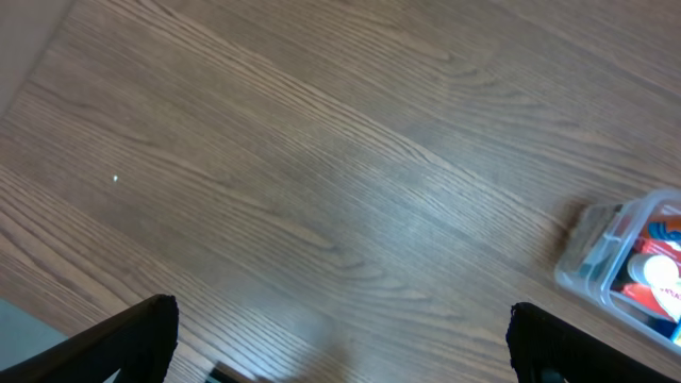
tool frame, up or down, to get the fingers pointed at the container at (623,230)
down
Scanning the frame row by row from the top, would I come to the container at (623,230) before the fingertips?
yes
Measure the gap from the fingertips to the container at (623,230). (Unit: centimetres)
roughly 37.5 centimetres
